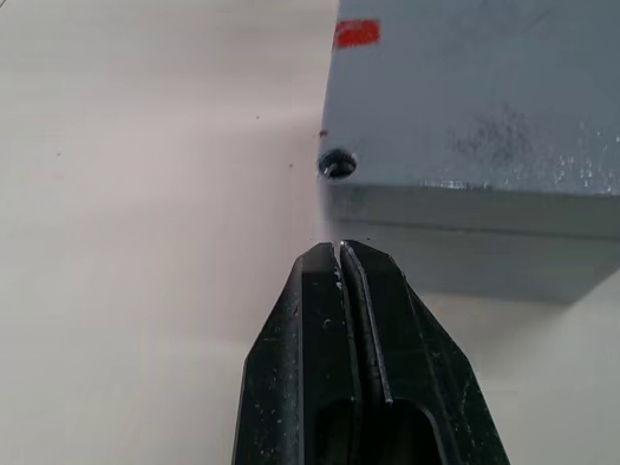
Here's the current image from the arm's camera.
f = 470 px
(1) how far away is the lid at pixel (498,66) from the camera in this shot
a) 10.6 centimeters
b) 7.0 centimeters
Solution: a) 10.6 centimeters
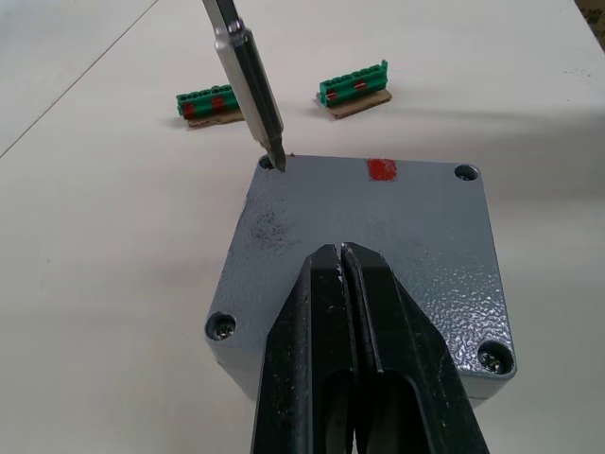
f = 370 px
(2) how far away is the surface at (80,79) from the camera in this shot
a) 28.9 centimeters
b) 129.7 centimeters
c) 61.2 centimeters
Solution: a) 28.9 centimeters
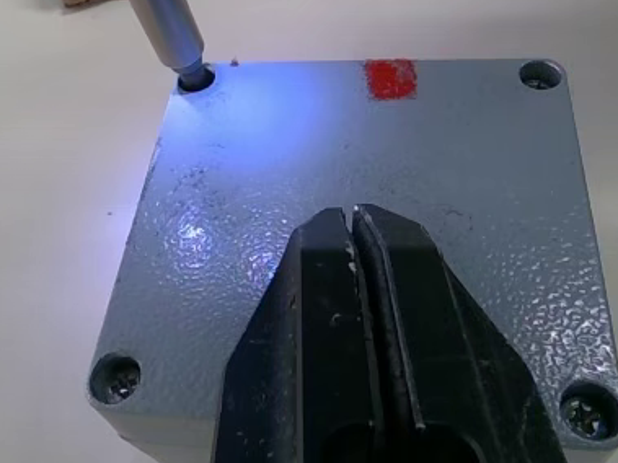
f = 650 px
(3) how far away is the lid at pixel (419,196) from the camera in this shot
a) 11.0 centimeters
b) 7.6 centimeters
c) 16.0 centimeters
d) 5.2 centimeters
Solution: a) 11.0 centimeters
